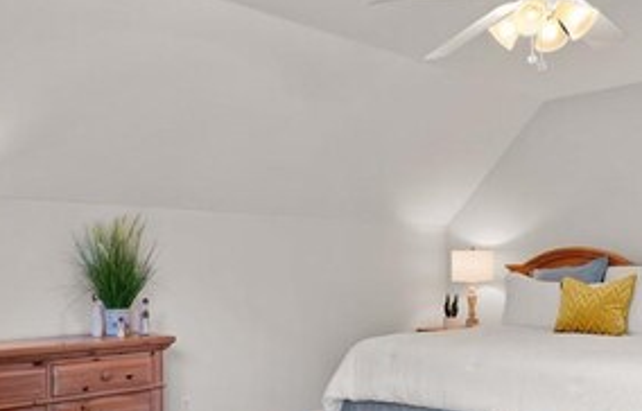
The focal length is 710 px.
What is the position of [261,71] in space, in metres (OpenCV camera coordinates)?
(-0.34, -0.74, 3.98)

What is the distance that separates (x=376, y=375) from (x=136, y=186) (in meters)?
1.79

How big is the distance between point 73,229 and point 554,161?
3.83m

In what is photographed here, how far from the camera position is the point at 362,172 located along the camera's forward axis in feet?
17.3

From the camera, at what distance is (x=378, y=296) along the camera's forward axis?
581 cm

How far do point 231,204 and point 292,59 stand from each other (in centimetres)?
115

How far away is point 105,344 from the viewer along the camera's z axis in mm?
3496

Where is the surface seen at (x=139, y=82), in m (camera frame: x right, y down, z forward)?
(-0.94, -0.63, 3.63)

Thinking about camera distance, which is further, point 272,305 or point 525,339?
point 272,305

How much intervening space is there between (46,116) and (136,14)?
2.30 feet

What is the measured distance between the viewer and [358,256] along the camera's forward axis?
5.67 m

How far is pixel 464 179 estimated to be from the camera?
6.10m

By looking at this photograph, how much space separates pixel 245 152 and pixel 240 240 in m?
0.70

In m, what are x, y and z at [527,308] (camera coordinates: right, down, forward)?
(1.47, 0.75, 5.16)

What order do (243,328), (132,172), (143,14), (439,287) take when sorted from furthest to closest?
1. (439,287)
2. (243,328)
3. (132,172)
4. (143,14)

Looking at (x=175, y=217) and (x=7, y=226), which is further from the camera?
(x=175, y=217)

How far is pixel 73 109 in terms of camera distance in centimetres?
355

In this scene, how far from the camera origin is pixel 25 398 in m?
3.16

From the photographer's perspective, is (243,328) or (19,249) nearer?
(19,249)

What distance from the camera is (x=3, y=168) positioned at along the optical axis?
11.6ft

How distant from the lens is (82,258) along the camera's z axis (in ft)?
13.1

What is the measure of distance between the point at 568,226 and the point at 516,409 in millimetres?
2692

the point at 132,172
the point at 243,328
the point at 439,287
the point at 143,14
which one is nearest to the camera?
the point at 143,14
